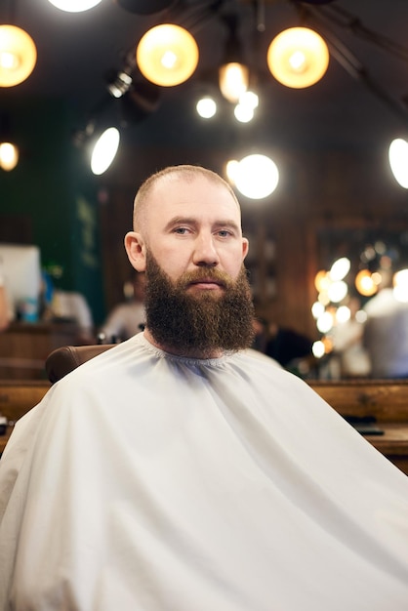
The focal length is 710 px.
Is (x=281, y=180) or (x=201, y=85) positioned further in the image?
(x=281, y=180)

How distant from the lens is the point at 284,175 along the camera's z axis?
812cm

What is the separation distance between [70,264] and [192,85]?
79.7 inches

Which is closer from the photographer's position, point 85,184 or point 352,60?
point 352,60

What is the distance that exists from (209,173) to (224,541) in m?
0.83

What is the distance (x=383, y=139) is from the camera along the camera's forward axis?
779 cm

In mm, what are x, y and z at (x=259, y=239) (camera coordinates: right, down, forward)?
(631, -754, 8078)

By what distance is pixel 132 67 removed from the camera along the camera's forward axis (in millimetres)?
3605

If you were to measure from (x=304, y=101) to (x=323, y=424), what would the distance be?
18.7ft

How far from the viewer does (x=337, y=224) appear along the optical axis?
812 centimetres

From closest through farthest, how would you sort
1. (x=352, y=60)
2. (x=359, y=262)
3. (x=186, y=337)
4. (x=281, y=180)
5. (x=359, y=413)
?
(x=186, y=337) → (x=359, y=413) → (x=352, y=60) → (x=281, y=180) → (x=359, y=262)

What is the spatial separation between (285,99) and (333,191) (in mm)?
1684

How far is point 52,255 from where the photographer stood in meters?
6.81

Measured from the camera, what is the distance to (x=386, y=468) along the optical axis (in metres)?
1.59

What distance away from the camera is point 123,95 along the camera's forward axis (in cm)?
380

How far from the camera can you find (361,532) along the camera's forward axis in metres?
1.41

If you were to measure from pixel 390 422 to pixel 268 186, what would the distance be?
1345 mm

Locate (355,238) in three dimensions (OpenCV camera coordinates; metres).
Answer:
(2.12, -0.93, 9.84)

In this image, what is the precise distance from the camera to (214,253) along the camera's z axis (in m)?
1.55

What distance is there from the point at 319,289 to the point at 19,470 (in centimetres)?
718

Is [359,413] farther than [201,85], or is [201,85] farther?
[201,85]

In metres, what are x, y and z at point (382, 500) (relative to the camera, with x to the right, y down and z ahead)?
(0.38, 0.42, 1.51)

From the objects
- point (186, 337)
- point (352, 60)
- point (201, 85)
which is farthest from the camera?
point (201, 85)
